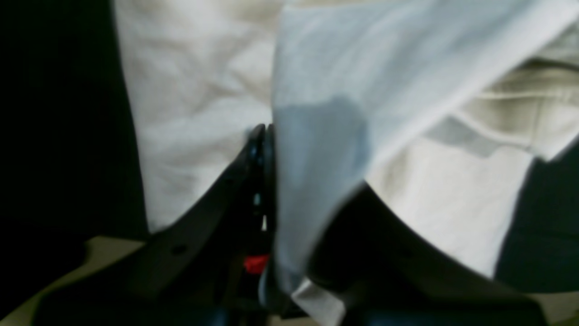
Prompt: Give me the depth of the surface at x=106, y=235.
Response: 20.4 centimeters

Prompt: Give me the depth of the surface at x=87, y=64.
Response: 16.4 centimeters

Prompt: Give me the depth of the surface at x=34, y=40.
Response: 16.2 centimeters

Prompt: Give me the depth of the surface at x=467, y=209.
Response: 16.1 centimeters

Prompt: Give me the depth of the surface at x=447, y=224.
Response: 16.4 centimeters

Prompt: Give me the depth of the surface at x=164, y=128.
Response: 16.6 centimeters

